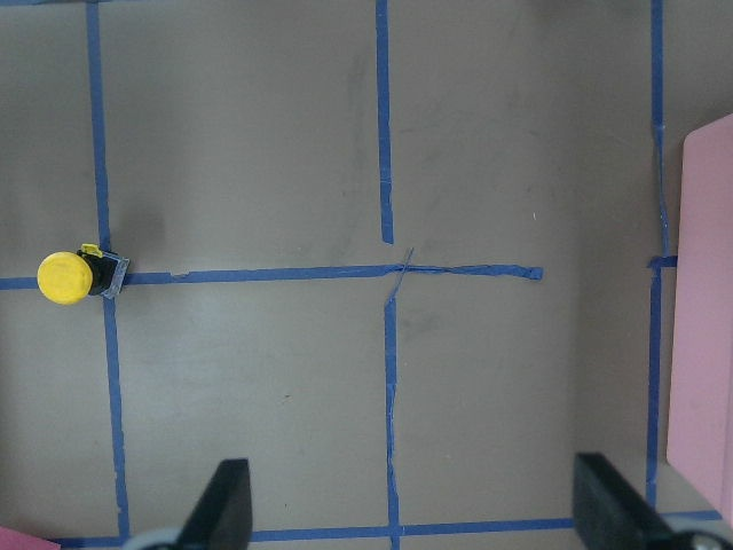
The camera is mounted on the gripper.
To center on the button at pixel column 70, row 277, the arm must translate left.
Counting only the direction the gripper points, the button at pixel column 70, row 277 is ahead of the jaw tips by 0.22 meters.
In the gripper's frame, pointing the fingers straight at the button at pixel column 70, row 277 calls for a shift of 0.23 meters to the left and 0.03 meters up.
